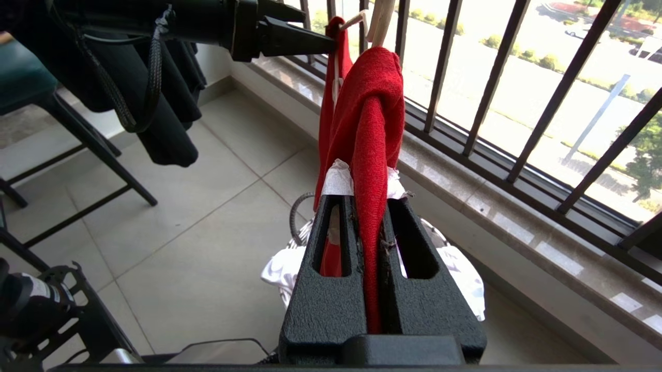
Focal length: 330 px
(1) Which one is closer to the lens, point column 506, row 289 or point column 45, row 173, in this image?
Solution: Point column 506, row 289
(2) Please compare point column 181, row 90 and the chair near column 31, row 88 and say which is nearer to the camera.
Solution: Point column 181, row 90
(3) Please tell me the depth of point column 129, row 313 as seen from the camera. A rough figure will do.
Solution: 41 inches
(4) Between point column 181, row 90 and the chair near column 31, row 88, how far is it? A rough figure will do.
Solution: 19 inches
